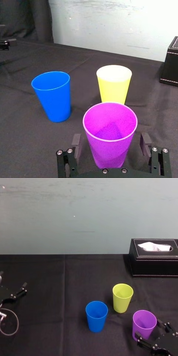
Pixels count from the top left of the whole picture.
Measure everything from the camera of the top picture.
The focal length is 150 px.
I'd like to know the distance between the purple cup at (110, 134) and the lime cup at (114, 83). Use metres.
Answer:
about 0.080 m
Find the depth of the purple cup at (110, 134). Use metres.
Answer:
about 0.218 m
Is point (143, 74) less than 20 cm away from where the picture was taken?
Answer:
no
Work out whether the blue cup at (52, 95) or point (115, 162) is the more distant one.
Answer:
the blue cup at (52, 95)
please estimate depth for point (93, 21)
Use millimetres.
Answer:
about 856 mm
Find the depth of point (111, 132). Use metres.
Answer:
about 0.216 m
